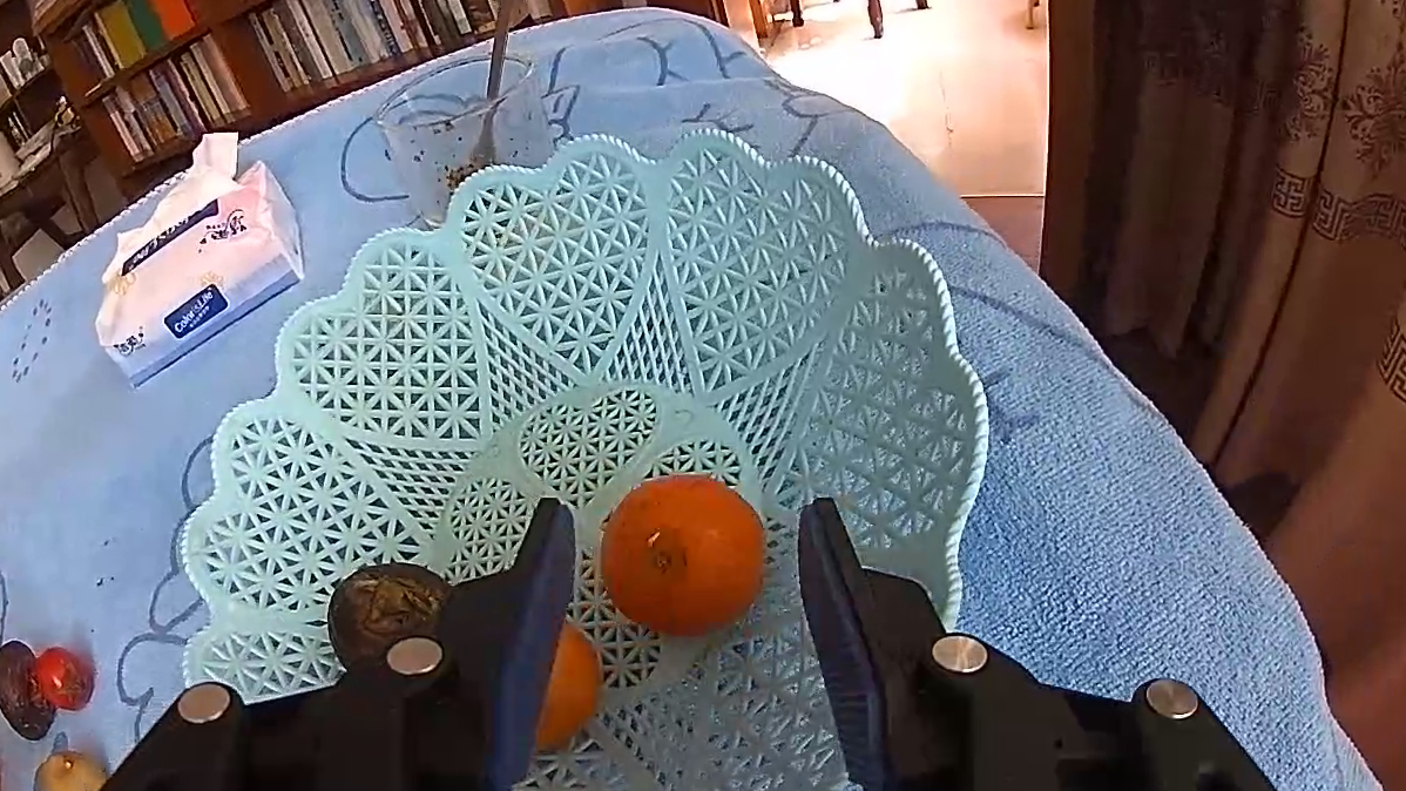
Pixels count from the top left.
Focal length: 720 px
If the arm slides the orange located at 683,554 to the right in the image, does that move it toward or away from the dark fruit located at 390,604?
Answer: away from
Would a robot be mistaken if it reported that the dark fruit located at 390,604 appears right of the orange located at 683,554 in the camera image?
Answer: yes
